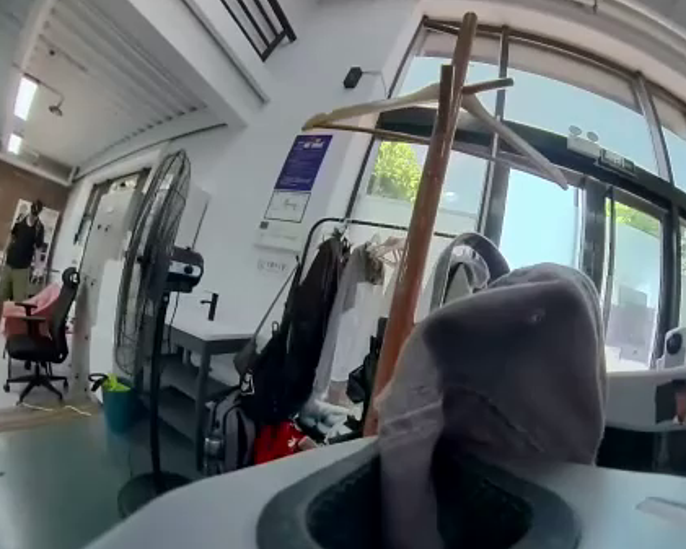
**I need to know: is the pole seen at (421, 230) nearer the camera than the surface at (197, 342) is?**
yes

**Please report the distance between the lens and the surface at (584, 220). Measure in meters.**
1.209

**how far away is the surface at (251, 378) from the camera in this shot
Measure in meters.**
1.152

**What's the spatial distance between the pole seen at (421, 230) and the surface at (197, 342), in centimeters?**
124.2

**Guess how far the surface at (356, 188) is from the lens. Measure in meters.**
1.767

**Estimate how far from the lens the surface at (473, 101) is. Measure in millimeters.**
333

